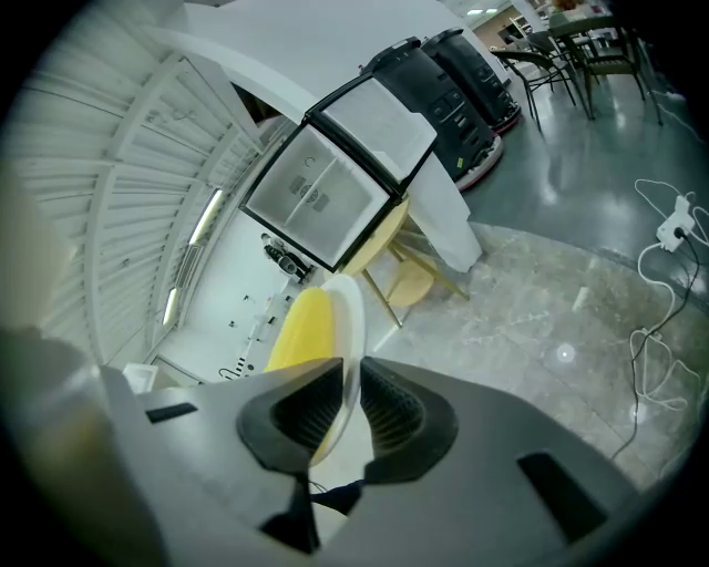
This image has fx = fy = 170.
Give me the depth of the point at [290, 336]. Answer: 5.1 inches, roughly.
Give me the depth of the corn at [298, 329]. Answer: 5.2 inches, roughly.
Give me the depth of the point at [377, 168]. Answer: 21.7 inches, roughly.
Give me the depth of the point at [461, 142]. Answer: 30.9 inches, roughly.
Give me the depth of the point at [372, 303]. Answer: 64.6 inches, roughly.
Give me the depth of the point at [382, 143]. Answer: 21.0 inches, roughly.
